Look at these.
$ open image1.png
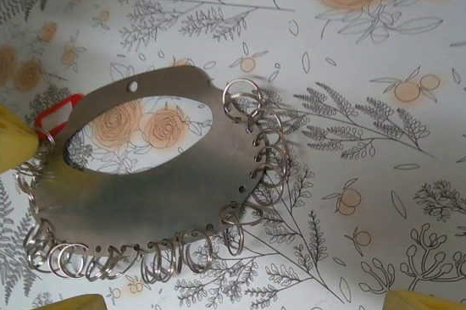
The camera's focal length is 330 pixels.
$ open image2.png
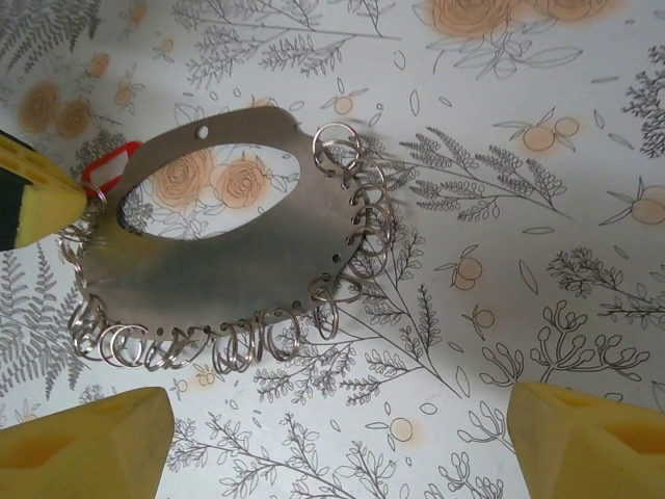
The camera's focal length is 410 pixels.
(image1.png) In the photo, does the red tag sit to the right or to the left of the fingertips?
left
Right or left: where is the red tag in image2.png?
left
